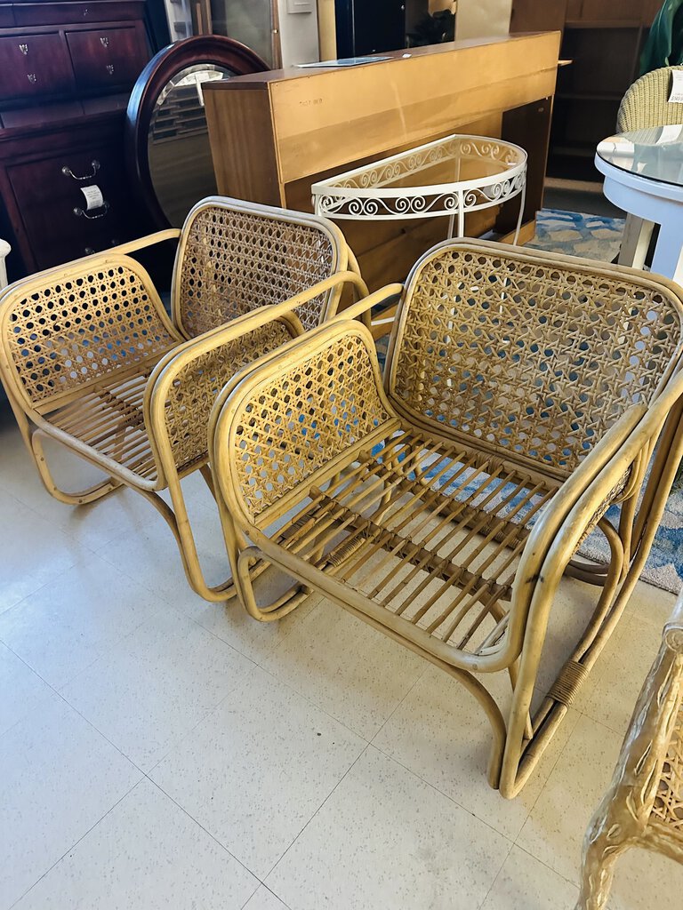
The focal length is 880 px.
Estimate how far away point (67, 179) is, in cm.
305.3
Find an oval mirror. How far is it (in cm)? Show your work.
Location: (179, 123)
Endpoints: (153, 222), (204, 36)
Apparent size = √((204 - 153)² + (222 - 36)²) = 193 px
Actual size ≈ 70.0 cm
Distance = focal length × actual size / apparent size = 880 × 70.0 / 193 = 319.2 cm
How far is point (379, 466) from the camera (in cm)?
200.2
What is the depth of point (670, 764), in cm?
143.1
